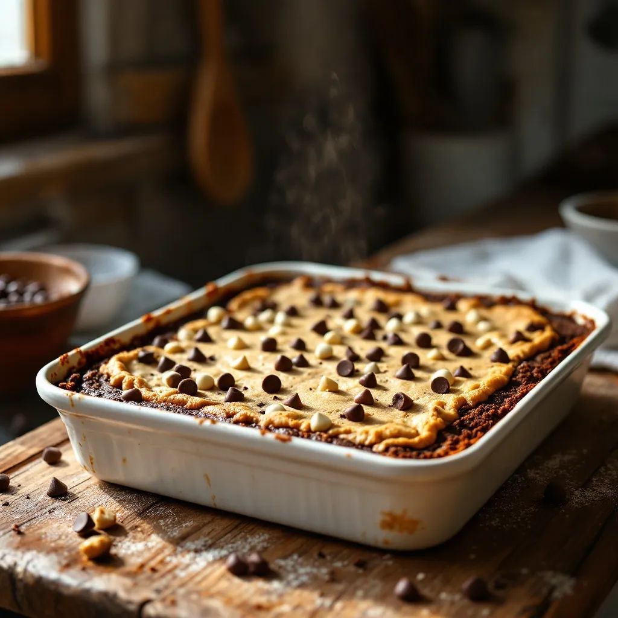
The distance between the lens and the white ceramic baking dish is 675 mm.
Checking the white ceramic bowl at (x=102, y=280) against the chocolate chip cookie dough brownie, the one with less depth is the chocolate chip cookie dough brownie.
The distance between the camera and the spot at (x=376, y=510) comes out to 672 mm.
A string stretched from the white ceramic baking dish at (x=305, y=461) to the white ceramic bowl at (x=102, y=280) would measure 346 mm.
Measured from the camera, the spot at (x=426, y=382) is 769 mm away.
